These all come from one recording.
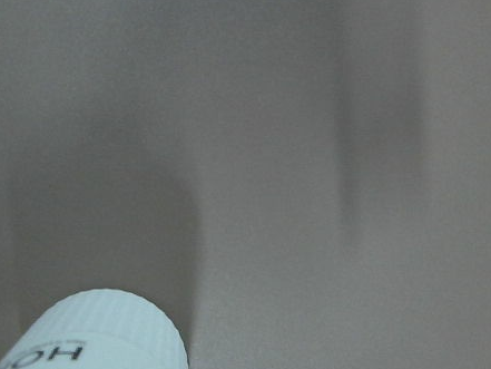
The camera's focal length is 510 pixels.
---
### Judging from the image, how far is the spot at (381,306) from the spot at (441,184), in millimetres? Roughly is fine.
About 63 millimeters apart.

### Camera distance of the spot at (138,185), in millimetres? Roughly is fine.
It's 230 millimeters away.

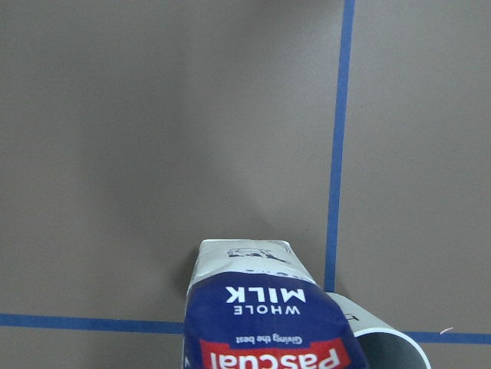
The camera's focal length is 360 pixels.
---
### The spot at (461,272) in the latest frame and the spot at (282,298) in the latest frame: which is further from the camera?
It would be the spot at (461,272) in the latest frame.

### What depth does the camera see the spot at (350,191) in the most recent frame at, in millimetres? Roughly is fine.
334 millimeters from the camera.

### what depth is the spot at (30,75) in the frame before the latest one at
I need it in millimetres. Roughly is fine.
Somewhere near 220 millimeters.

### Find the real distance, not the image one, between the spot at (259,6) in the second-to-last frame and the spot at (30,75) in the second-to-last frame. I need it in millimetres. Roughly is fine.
Close to 106 millimeters.

